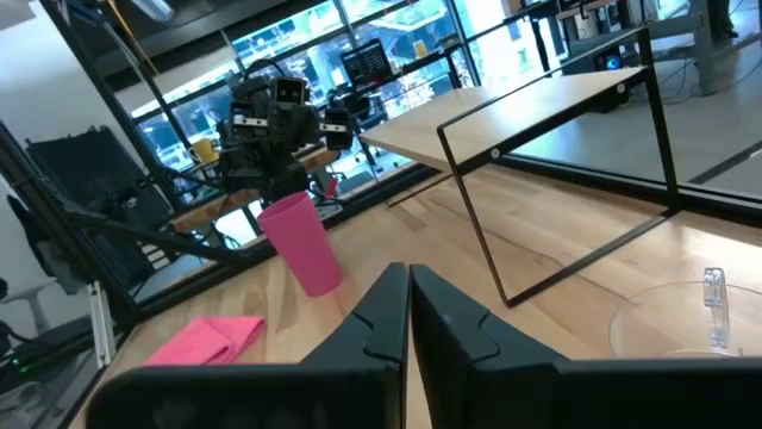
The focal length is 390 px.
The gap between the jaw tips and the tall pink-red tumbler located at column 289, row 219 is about 40 cm.
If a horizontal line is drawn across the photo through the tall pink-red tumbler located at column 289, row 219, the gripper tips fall below it.
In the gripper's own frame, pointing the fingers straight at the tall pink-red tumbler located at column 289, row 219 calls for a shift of 12 cm left and 12 cm down.
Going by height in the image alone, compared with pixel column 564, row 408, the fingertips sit higher.
